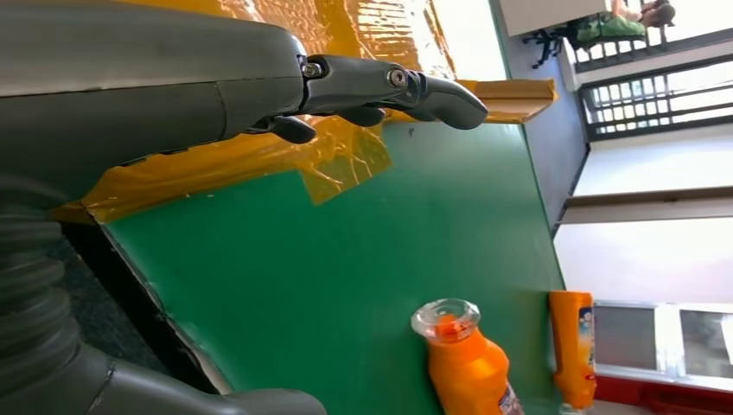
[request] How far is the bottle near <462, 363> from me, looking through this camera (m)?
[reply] It's about 0.293 m away.
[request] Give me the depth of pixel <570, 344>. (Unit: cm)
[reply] It's 52.2 cm away.
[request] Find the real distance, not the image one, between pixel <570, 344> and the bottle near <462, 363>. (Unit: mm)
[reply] Best guess: 321 mm.
